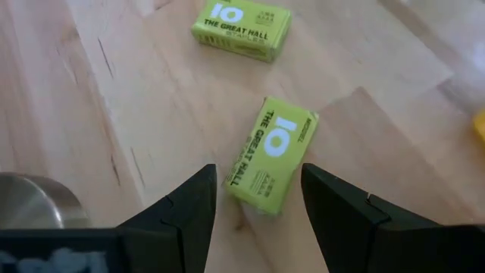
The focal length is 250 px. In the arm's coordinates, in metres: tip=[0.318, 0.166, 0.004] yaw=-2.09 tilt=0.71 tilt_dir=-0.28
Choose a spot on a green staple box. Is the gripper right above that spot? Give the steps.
Green staple box: at (271, 155)
Where the gripper would land: (265, 177)
Gap right in the picture ≈ 0.002 m
Gap up in the picture ≈ 0.010 m
Picture right, in the arm's axes = (cos(yaw), sin(yaw)) = (cos(-2.09), sin(-2.09)) = (-0.496, -0.868)
Picture up, in the arm's axes = (-sin(yaw), cos(yaw)) = (0.868, -0.496)
Move = gap right × picture right + gap up × picture up = 0.002 × (-0.496, -0.868) + 0.010 × (0.868, -0.496) = (0.008, -0.007) m
New position = tip + move = (0.318, 0.166) + (0.008, -0.007) = (0.326, 0.159) m
Distance to move = √(0.008² + (-0.007)²) = 0.011 m
Lined up (within 0.02 m)? 0.011 < 0.02, so yes
